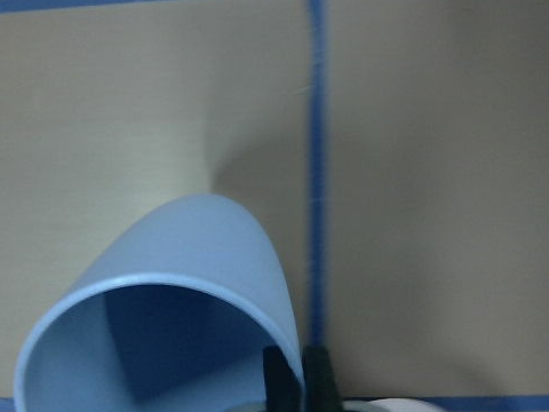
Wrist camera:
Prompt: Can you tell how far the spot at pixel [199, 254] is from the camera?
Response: About 149 millimeters

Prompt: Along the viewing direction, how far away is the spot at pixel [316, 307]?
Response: About 312 millimeters

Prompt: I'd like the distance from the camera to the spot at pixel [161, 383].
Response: About 192 millimeters

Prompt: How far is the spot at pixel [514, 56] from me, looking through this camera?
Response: About 287 millimeters

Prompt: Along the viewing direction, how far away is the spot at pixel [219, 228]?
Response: About 179 millimeters

